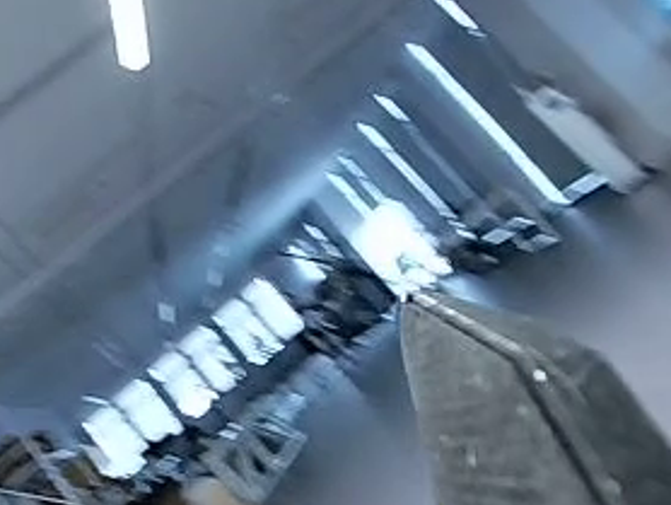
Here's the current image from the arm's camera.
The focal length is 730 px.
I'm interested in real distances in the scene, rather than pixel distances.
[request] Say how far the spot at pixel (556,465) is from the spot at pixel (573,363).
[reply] ~12 mm
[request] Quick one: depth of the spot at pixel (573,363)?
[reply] ~73 mm
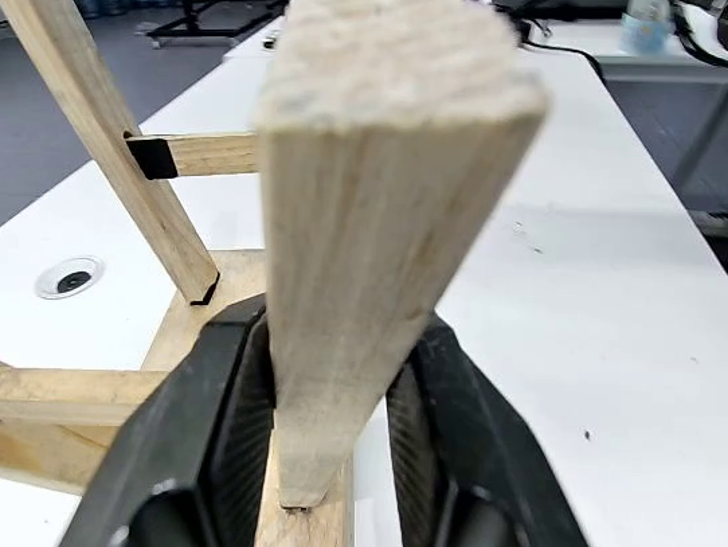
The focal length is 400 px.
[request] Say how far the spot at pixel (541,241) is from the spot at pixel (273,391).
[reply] ~367 mm
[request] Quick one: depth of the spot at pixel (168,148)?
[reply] ~215 mm
